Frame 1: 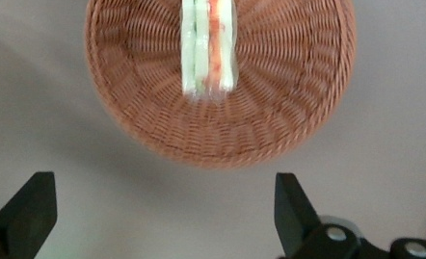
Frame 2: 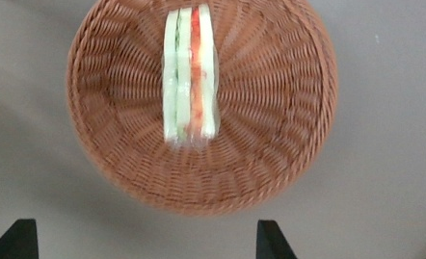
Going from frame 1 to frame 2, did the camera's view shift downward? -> no
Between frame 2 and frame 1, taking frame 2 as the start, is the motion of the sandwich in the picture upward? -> yes
